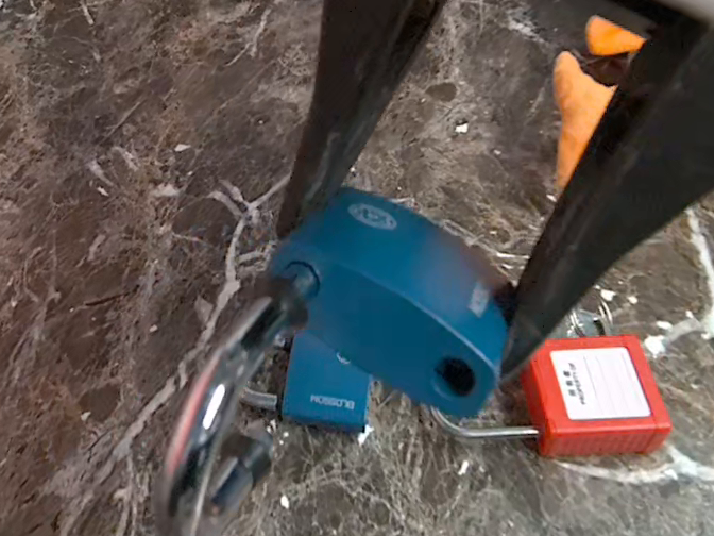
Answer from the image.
[INFO] the blue padlock at 407,301 long side: 4.2 centimeters
